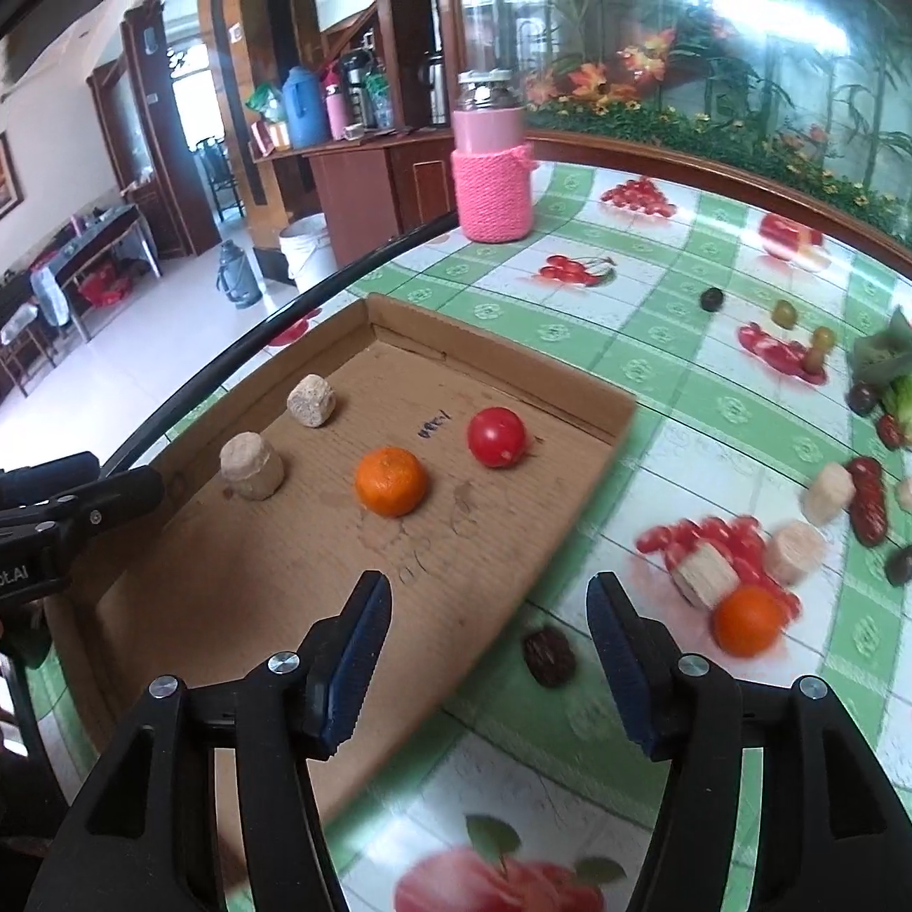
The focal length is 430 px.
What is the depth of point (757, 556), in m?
0.182
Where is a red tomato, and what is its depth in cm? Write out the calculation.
Location: (497, 435)
Edges: (466, 437), (526, 437)
Apparent size = 526 − 466 = 60 px
Real size ≈ 2.9 cm
Distance from the camera = focal length × real size ÷ apparent size = 430 × 2.9 ÷ 60 = 20.8 cm
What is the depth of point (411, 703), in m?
0.154
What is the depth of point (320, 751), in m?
0.062
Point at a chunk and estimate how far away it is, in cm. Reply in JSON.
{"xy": [251, 466], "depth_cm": 19.9}
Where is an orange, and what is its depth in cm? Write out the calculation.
Location: (391, 483)
Edges: (358, 465), (422, 497)
Apparent size = √((422 − 358)² + (497 − 465)²) = 72 px
Real size ≈ 3.3 cm
Distance from the camera = focal length × real size ÷ apparent size = 430 × 3.3 ÷ 72 = 19.7 cm
